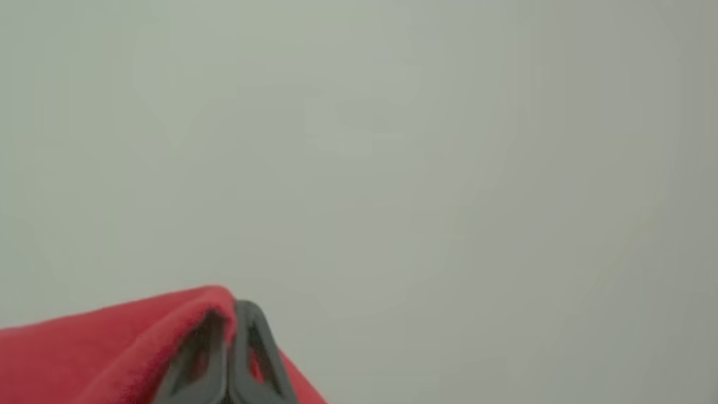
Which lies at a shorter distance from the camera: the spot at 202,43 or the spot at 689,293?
the spot at 202,43
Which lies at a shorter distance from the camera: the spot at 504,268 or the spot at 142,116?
the spot at 142,116
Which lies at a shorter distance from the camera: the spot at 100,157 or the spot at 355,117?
the spot at 100,157
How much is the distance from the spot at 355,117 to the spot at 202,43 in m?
about 0.169 metres
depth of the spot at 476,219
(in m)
about 0.602 metres
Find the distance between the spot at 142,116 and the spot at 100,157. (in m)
about 0.057 metres
